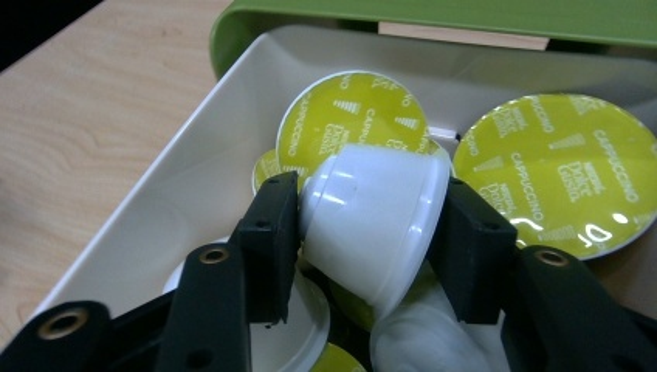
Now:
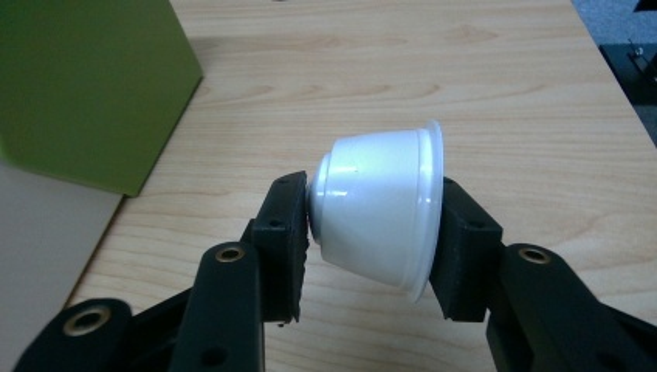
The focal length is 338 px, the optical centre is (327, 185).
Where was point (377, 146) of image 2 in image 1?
moved
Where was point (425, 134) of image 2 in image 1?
moved
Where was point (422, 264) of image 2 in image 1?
moved
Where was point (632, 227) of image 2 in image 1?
out of view
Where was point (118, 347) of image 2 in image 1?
on the gripper
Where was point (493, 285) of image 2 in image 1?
on the gripper
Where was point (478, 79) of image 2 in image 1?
out of view
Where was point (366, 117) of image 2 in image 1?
out of view
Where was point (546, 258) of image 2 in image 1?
on the gripper
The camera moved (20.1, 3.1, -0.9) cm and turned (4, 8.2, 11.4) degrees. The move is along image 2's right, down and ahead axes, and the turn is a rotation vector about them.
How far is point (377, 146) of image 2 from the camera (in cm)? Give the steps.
Same point in image 1: it moved, so can't triangulate
Depth: about 9.2 cm
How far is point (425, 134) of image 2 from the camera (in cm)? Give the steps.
Same point in image 1: it moved, so can't triangulate
Depth: about 9.2 cm
